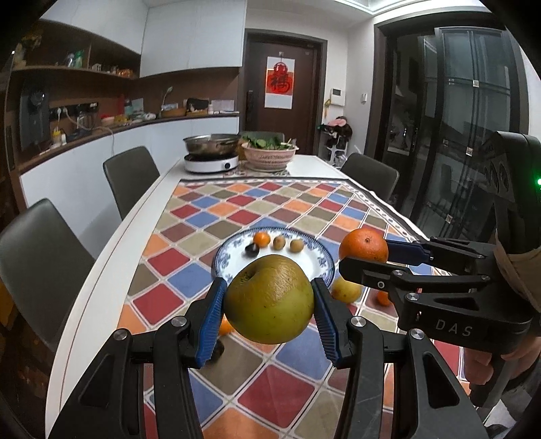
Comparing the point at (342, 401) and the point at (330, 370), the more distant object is the point at (330, 370).
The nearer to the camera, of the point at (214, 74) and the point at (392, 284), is the point at (392, 284).
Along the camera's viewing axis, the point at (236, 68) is 1.55 m out.
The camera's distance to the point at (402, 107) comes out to 1.88 m.
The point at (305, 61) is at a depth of 1.88 m.
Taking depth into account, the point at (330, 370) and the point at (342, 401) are 0.05 m apart.
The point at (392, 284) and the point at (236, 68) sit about 2.18 m from each other.
